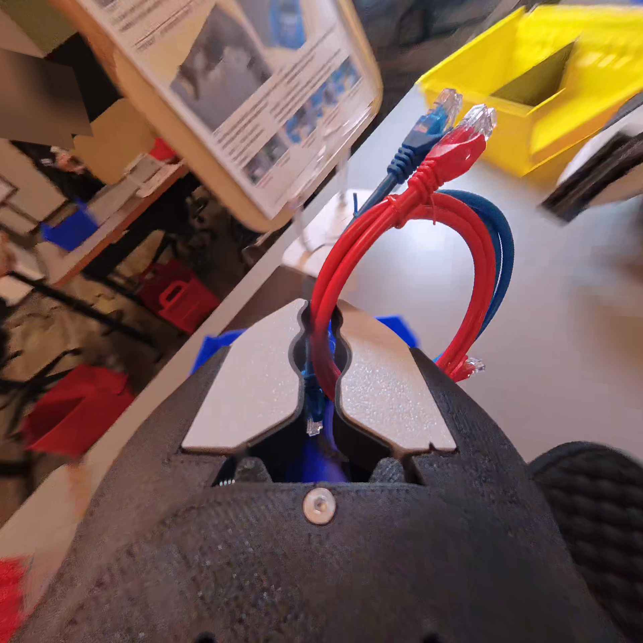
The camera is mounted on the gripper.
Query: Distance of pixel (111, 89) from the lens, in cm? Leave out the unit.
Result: 111.4
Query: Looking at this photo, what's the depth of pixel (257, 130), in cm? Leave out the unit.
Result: 34.2
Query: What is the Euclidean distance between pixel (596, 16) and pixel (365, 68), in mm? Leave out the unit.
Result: 362
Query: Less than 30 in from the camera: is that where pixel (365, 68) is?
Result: yes
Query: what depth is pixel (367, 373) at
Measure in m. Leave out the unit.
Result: 0.084
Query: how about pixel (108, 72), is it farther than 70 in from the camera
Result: no
